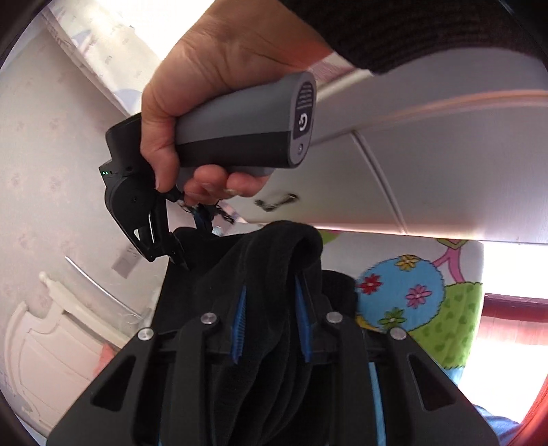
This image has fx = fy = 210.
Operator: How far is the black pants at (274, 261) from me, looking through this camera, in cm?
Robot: About 12.8 centimeters.
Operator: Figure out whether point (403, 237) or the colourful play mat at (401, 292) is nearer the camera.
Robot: The colourful play mat at (401, 292).
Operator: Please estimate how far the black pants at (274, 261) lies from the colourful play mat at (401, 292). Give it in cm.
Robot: About 13.4 centimeters.
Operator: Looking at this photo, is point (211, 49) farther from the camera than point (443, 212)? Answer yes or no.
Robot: No.
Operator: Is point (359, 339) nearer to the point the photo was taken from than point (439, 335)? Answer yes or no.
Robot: Yes.
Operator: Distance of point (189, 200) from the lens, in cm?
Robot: About 14.4 centimeters.
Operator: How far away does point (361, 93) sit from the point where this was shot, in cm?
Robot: About 12.6 centimeters.
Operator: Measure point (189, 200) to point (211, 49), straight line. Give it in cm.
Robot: About 10.4 centimeters.
